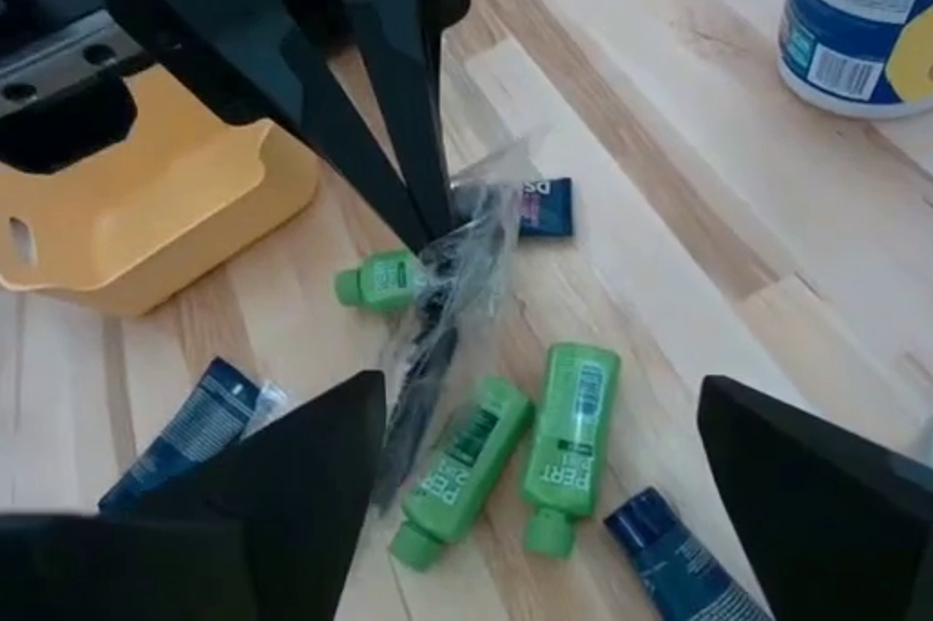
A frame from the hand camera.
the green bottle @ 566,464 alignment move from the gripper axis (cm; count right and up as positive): +2, -11
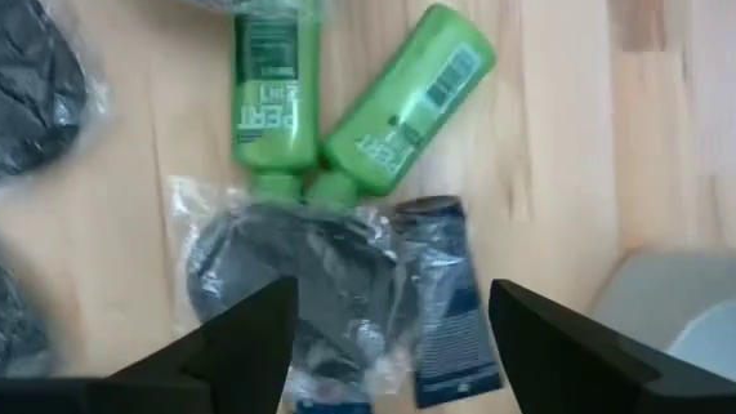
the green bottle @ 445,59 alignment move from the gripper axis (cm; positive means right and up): +3, +6
